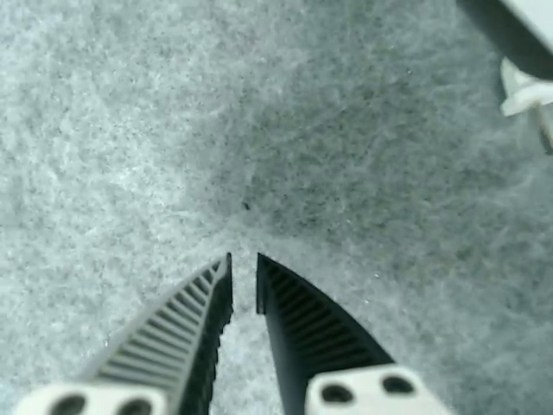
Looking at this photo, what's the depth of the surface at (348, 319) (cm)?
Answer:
9.2 cm.
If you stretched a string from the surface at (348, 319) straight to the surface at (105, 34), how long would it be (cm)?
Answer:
10.7 cm.
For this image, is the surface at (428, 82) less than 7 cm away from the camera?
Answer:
No.
